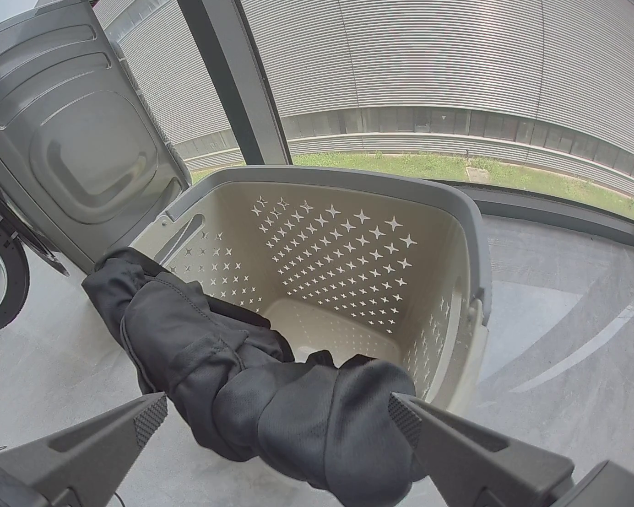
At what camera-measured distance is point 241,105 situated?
553 mm

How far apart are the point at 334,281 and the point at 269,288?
0.582 ft

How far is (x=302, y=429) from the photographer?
0.101 m

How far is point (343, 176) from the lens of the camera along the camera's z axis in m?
0.266

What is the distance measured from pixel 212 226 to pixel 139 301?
20.3cm

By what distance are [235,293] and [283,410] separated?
36.9cm

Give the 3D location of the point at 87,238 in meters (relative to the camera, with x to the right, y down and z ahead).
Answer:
(-0.462, -0.044, 0.349)

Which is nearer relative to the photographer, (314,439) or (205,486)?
(314,439)

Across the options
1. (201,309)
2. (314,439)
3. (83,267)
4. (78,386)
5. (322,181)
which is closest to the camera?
(314,439)

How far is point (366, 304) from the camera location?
1.361ft

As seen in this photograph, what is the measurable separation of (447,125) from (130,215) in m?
0.846

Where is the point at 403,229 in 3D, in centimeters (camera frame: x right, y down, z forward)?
(9.7, -2.7, 26.7)

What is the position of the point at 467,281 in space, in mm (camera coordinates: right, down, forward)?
(111, 18, 164)

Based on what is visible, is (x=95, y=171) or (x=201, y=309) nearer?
(x=201, y=309)

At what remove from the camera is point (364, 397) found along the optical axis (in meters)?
0.114

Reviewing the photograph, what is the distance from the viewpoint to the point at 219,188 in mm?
347

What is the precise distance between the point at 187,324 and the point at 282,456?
142 millimetres

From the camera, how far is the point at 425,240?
0.255 metres

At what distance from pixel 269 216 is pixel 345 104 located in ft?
1.568

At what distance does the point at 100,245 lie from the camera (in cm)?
37.7

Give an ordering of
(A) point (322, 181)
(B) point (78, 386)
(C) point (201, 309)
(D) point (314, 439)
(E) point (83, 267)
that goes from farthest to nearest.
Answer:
(B) point (78, 386) → (E) point (83, 267) → (A) point (322, 181) → (C) point (201, 309) → (D) point (314, 439)

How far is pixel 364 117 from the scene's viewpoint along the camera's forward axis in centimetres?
64.8

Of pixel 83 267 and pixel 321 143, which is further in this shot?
pixel 321 143
